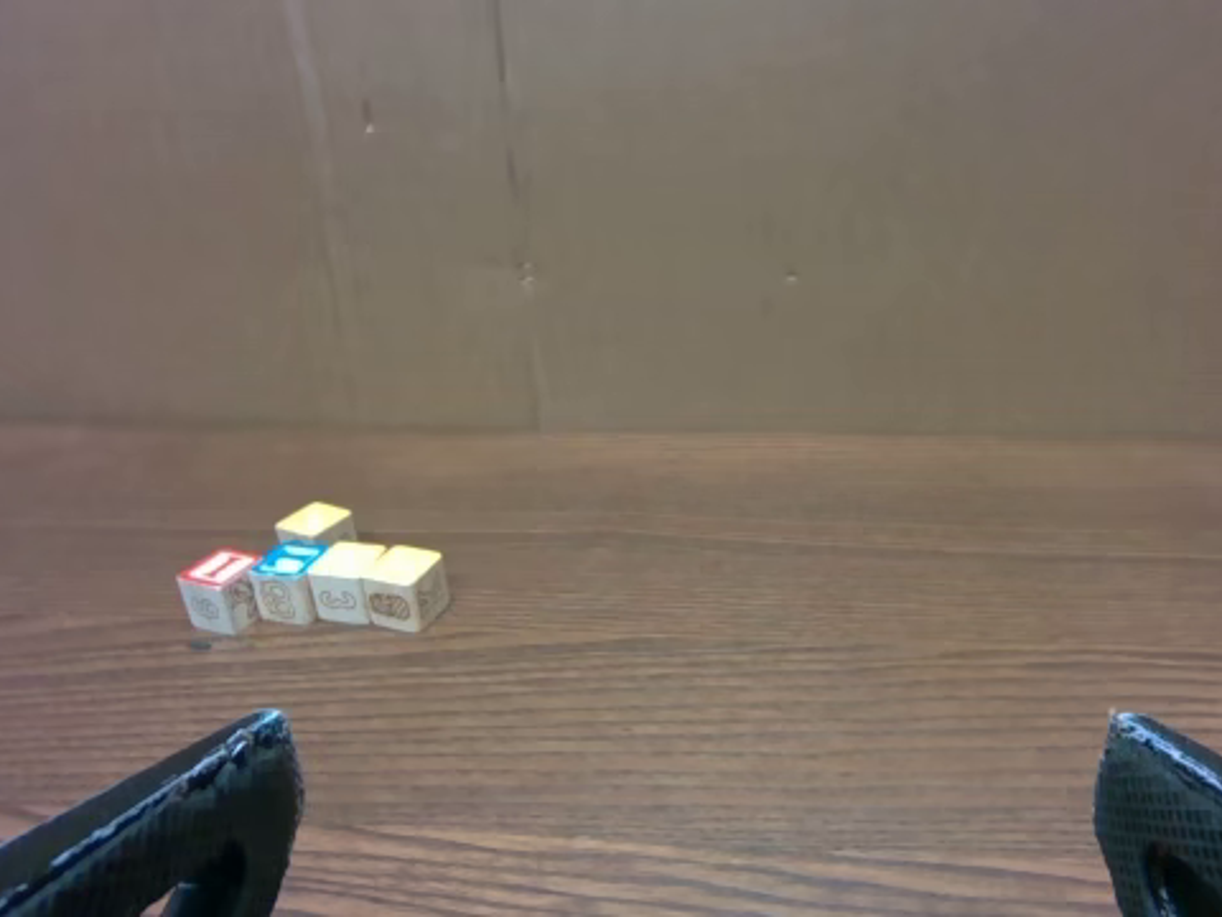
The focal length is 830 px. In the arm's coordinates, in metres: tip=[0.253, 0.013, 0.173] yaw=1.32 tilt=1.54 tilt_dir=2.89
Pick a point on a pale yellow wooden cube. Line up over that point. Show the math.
Pale yellow wooden cube: at (408, 594)
Spot straight below the gripper: below the image
Gap right in the image ≈ -0.147 m
Gap up in the image ≈ 0.267 m
Image right, in the arm's axes = (cos(yaw), sin(yaw)) = (cos(1.32), sin(1.32)) = (0.248, 0.969)
Image up, in the arm's axes = (-sin(yaw), cos(yaw)) = (-0.969, 0.248)
Move = gap right × image right + gap up × image up = -0.147 × (0.248, 0.969) + 0.267 × (-0.969, 0.248) = (-0.295, -0.076) m
Goal = tip + move = (0.253, 0.013) + (-0.295, -0.076) = (-0.042, -0.063) m
Distance to move = √((-0.295)² + (-0.076)²) = 0.305 m
Already lined up (within 0.02 m)? 0.305 ≥ 0.02, so no
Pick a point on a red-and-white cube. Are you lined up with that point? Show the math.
Red-and-white cube: at (217, 587)
Spot straight below the gripper: below the image
Gap right in the image ≈ -0.243 m
Gap up in the image ≈ 0.269 m
Image right, in the arm's axes = (cos(yaw), sin(yaw)) = (cos(1.32), sin(1.32)) = (0.248, 0.969)
Image up, in the arm's axes = (-sin(yaw), cos(yaw)) = (-0.969, 0.248)
Move = gap right × image right + gap up × image up = -0.243 × (0.248, 0.969) + 0.269 × (-0.969, 0.248) = (-0.321, -0.169) m
Goal = tip + move = (0.253, 0.013) + (-0.321, -0.169) = (-0.068, -0.156) m
Distance to move = √((-0.321)² + (-0.169)²) = 0.363 m
Lined up (within 0.02 m)? 0.363 ≥ 0.02, so no
